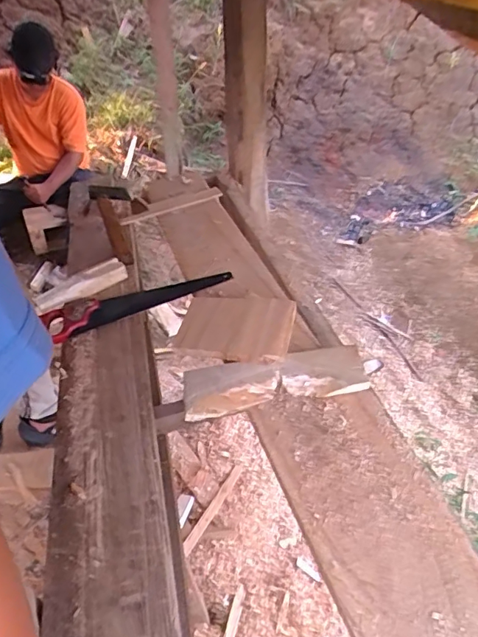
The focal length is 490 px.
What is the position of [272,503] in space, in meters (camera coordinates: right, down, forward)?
(0.097, 0.541, 1.427)

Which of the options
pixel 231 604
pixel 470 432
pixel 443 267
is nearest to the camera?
pixel 231 604

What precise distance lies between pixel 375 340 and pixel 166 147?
5.027 ft

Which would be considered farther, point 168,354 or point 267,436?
point 168,354

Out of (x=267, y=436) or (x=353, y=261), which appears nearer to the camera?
(x=267, y=436)

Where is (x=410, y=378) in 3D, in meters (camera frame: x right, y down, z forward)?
(0.788, 0.276, 2.260)

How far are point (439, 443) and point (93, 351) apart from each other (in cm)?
166.7

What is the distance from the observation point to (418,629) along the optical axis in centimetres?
53.2

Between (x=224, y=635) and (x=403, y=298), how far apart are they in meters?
1.881

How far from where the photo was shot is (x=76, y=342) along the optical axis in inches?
36.27

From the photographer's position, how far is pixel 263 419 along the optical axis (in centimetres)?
76.2

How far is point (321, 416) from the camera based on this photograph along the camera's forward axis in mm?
740

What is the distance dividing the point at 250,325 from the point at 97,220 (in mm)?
603

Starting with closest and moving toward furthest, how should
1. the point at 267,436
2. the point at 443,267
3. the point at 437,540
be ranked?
1. the point at 437,540
2. the point at 267,436
3. the point at 443,267

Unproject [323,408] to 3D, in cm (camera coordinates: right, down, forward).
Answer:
(12.9, 13.8, 75.0)

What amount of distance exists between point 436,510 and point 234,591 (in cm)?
76.6

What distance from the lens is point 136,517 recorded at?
655mm

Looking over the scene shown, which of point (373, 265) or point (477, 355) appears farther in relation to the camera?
point (373, 265)

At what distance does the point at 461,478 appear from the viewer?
199.0 cm

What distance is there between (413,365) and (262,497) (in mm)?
1223

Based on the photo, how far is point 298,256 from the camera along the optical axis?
278.3cm

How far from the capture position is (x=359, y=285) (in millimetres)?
2645

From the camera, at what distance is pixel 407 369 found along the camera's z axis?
90.47 inches
